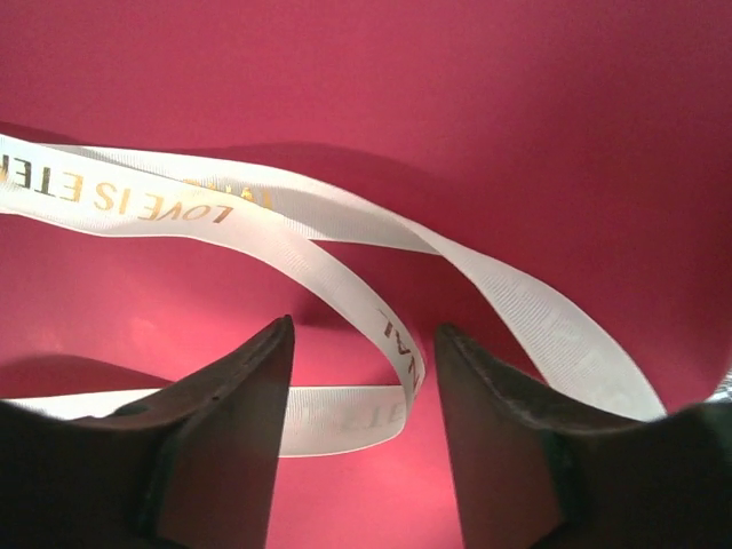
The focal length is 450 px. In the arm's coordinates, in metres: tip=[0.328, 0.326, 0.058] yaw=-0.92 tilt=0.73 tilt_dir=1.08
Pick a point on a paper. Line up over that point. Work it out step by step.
Paper: at (341, 217)
Going straight down, the gripper lands at: (363, 330)
Gap right in the picture ≈ -0.005 m
Gap up in the picture ≈ 0.038 m
Picture right, in the arm's axes = (cos(yaw), sin(yaw)) = (cos(-0.92), sin(-0.92)) = (0.606, -0.796)
Picture up, in the arm's axes = (-sin(yaw), cos(yaw)) = (0.796, 0.606)
Move = gap right × picture right + gap up × picture up = -0.005 × (0.606, -0.796) + 0.038 × (0.796, 0.606) = (0.027, 0.027) m
New position = tip + move = (0.328, 0.326) + (0.027, 0.027) = (0.355, 0.353) m
Length of the move = √(0.027² + 0.027²) = 0.038 m
Lined up before the move (within 0.02 m)? 0.038 ≥ 0.02, so no
